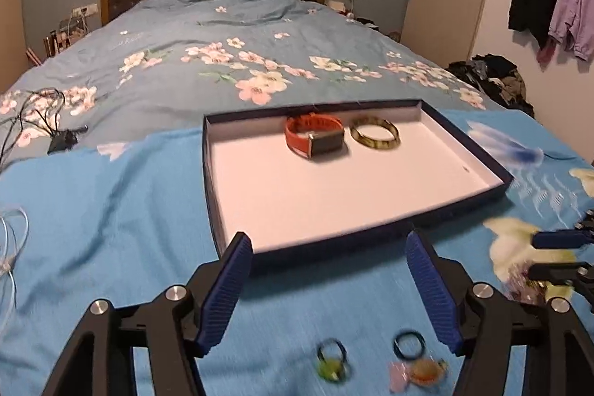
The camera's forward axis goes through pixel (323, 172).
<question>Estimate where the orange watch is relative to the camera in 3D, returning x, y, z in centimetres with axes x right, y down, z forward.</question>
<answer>(-1.5, -2.4, 29.0)</answer>
